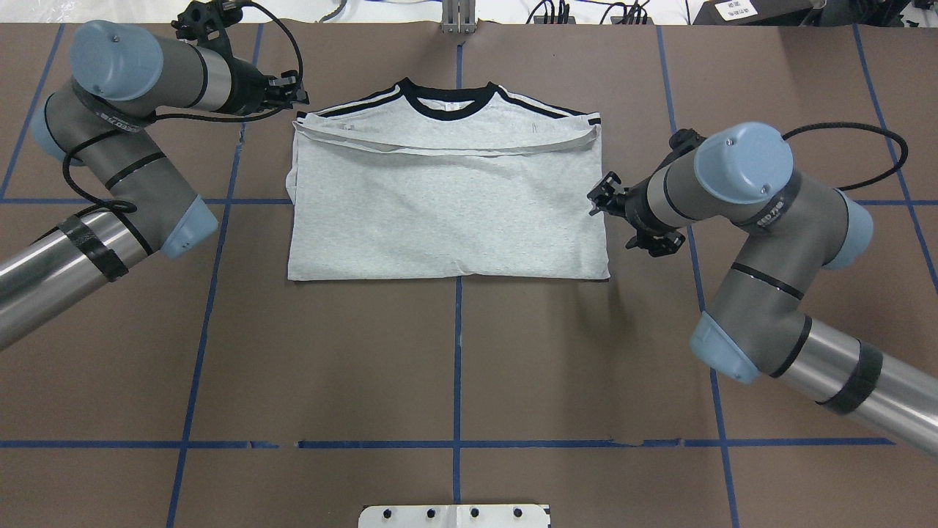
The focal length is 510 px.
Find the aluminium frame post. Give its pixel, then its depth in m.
(459, 16), 0.991 m
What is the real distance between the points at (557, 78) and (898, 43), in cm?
70.3
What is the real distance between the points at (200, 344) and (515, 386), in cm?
49.9
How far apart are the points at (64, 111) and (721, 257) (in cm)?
92.9
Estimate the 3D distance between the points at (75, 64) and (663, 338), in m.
0.830
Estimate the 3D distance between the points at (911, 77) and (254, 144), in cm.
127.1
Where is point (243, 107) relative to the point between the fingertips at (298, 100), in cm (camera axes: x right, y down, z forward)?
-2.3, 5.6, -14.7
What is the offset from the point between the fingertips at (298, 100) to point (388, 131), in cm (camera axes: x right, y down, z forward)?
12.5, 2.2, 11.0
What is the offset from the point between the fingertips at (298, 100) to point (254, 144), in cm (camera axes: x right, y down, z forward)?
-11.8, 4.5, 11.3
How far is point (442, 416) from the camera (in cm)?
76.8
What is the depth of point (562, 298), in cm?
84.0
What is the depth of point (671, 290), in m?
0.848
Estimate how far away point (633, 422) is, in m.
0.770
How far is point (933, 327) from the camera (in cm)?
82.5
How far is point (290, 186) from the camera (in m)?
0.884
